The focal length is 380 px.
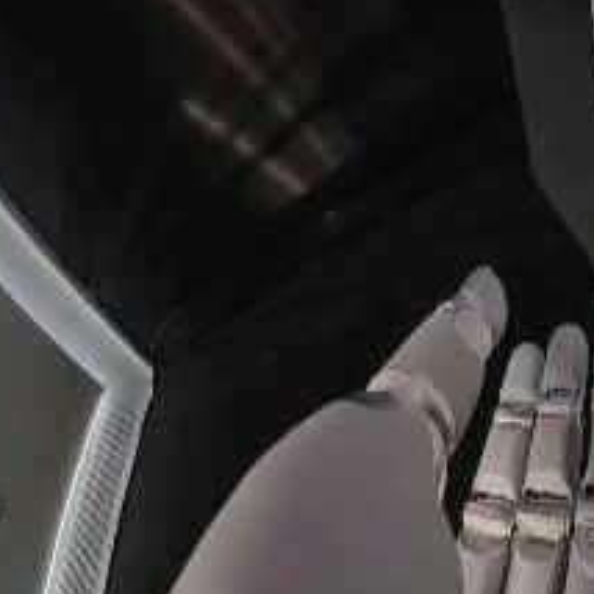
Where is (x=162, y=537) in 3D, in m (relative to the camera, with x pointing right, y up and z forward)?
(-0.522, -0.639, 1.234)

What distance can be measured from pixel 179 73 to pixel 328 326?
2.494 feet

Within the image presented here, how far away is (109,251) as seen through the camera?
1.437 m

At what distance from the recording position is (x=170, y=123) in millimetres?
1185

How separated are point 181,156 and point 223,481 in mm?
835

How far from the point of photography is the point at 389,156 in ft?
3.945

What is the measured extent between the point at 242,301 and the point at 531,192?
1080 millimetres

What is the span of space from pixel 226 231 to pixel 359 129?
1.758 feet

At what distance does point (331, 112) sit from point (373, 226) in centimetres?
33.5

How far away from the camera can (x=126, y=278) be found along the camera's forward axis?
151.1cm

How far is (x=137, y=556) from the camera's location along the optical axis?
1.289 metres

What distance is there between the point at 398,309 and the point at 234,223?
2.140 ft

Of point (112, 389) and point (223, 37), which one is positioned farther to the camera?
point (112, 389)

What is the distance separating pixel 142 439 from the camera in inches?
64.40

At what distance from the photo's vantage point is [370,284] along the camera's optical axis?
1149 millimetres

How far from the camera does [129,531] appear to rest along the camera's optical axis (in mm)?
1401

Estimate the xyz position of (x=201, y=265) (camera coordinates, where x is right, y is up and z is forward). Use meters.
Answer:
(-0.364, 0.106, 1.477)

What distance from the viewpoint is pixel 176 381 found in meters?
1.658

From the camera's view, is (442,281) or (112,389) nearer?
(442,281)

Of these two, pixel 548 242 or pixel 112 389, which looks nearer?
pixel 548 242

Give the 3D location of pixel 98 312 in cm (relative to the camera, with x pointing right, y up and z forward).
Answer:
(-84.6, -0.7, 157.0)
